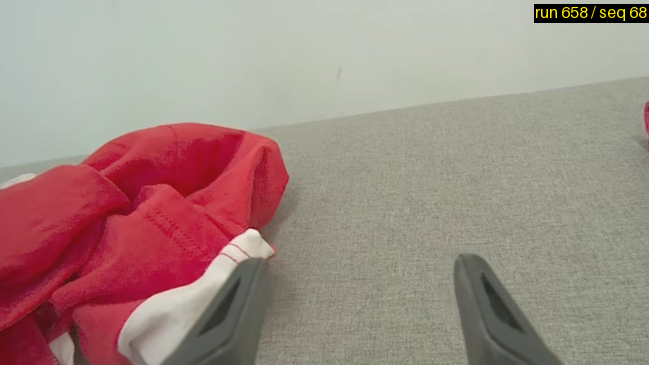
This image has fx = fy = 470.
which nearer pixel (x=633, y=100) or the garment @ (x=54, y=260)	garment @ (x=54, y=260)
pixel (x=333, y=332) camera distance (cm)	21.9
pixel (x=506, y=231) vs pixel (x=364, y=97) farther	pixel (x=364, y=97)
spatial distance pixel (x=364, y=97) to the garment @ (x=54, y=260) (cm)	48.5
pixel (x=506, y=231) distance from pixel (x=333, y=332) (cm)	11.1
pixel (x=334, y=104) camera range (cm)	66.5
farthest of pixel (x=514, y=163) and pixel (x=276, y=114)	pixel (x=276, y=114)
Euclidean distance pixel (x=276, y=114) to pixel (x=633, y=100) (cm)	44.9
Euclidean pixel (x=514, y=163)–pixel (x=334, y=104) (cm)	38.5
